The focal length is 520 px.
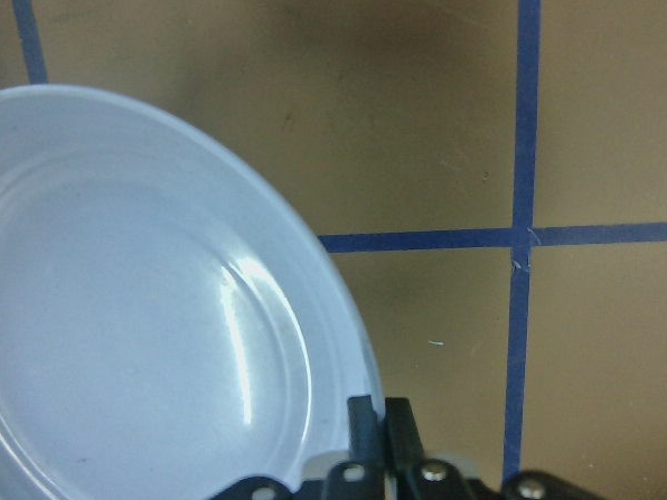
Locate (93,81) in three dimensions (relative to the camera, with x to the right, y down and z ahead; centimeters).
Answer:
(-11.9, -8.4, 25.9)

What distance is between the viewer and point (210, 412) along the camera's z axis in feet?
0.641

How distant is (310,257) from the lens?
6.68 inches

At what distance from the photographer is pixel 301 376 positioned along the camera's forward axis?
0.183m

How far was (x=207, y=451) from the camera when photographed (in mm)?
198

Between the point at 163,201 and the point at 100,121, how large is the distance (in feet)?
0.106

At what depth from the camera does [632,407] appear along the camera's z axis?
0.287m

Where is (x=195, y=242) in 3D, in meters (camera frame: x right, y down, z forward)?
(-0.048, -0.003, 0.183)

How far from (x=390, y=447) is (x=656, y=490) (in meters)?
0.259

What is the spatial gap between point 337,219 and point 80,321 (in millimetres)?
129

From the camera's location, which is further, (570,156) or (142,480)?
(570,156)

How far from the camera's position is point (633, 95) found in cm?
23.7

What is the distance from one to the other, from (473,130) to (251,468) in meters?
0.178

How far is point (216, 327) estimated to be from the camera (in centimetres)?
18.9

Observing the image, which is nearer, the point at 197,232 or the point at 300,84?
the point at 197,232

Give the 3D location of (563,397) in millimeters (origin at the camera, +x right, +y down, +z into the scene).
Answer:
(128, 82, 289)

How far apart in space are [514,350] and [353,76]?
0.168m

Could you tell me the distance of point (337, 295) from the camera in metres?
0.166

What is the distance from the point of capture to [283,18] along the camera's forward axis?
241 millimetres

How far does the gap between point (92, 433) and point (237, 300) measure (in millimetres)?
82

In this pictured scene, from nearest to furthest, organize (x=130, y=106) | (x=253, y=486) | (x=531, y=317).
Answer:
(x=253, y=486) < (x=130, y=106) < (x=531, y=317)

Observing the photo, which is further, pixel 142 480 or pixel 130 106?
pixel 142 480

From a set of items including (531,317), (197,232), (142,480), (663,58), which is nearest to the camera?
(197,232)
